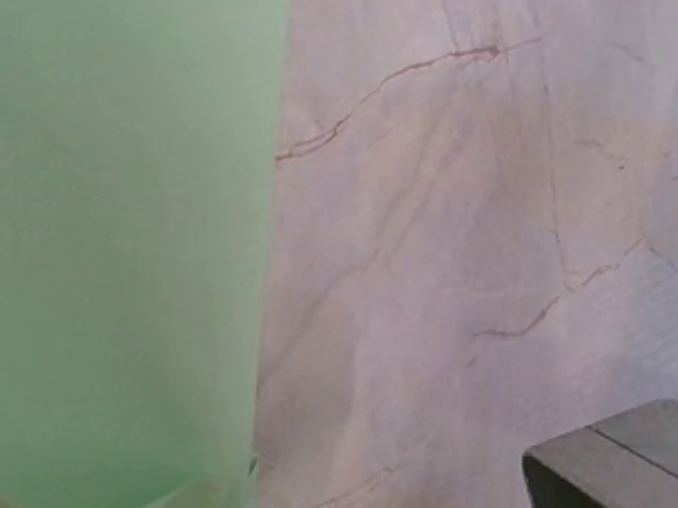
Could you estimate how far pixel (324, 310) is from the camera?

4.4 inches.

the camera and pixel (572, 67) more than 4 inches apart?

Yes.

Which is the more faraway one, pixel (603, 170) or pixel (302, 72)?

Pixel (603, 170).

